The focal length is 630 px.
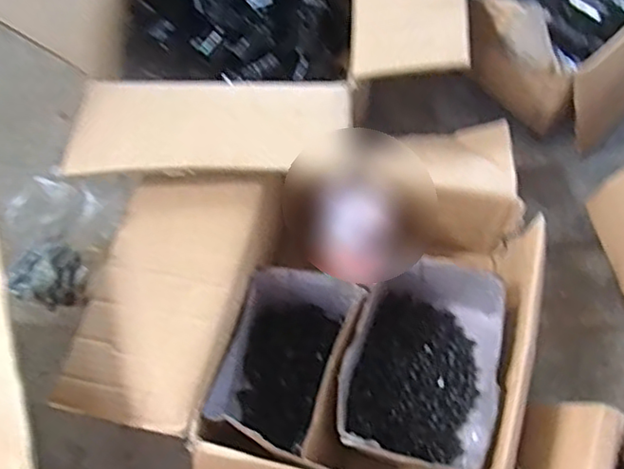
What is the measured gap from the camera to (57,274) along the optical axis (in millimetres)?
794

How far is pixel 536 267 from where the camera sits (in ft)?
2.124

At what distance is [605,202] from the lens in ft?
2.486

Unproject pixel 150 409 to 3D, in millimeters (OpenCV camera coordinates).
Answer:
(-148, 163, 598)

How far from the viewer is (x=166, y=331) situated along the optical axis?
62.7 centimetres

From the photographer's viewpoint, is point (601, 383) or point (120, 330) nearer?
point (120, 330)

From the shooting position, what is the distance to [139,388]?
60.6 cm

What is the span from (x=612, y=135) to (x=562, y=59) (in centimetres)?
16.4

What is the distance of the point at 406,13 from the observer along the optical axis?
76.1 cm

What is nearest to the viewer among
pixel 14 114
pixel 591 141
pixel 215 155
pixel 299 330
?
pixel 215 155

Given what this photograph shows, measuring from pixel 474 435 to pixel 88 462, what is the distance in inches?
16.78

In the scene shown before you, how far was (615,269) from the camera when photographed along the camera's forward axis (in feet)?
2.451

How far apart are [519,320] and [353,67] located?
0.351 m

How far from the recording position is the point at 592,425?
0.579 metres

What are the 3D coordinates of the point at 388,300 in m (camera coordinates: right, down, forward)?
(0.091, 0.079, 0.745)

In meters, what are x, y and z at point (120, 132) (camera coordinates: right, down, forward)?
(-0.203, -0.108, 0.705)

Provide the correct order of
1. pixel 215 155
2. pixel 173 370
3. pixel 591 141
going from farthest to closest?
pixel 591 141
pixel 215 155
pixel 173 370

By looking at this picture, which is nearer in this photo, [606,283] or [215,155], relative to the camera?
[215,155]

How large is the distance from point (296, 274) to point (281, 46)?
324 millimetres

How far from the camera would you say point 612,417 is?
1.890 feet

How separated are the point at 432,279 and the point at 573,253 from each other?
0.216m

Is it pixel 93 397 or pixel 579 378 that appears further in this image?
pixel 579 378

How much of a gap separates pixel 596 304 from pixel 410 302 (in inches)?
9.29
